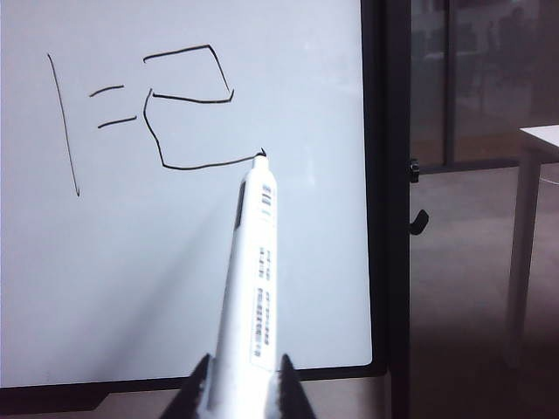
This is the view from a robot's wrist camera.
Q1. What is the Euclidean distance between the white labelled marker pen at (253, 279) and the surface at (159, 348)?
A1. They're about 388 millimetres apart.

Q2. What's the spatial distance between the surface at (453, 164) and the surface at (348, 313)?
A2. approx 2843 millimetres

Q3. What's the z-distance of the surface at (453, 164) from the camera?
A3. 2977 millimetres from the camera.

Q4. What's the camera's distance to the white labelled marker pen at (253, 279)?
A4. Roughly 113 millimetres.

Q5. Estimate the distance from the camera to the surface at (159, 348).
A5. That's 451 millimetres.

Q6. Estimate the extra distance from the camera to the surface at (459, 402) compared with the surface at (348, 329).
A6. 776 millimetres behind.

